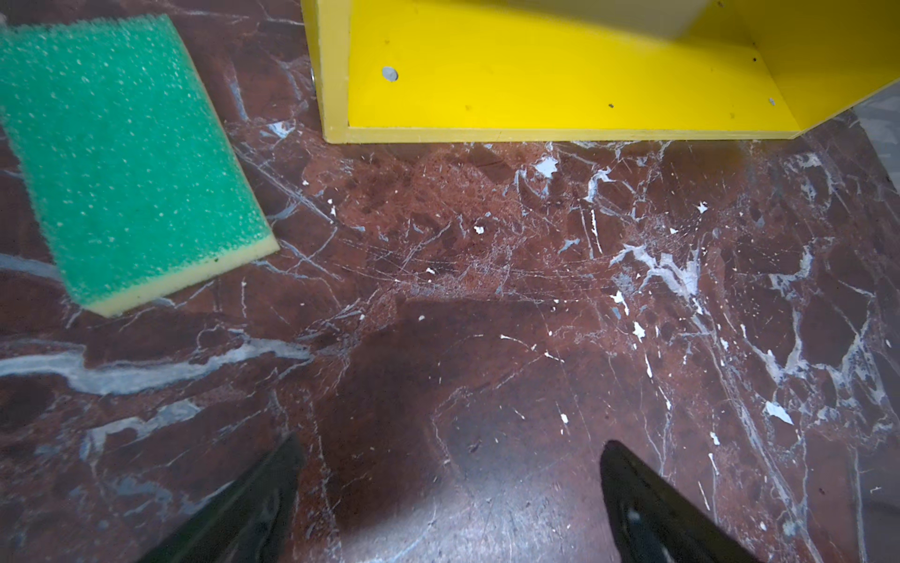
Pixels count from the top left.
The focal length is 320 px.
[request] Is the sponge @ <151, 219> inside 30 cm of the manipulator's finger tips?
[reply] yes
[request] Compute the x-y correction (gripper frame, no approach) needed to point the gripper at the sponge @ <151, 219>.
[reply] 11.7 cm to the left / 5.1 cm up
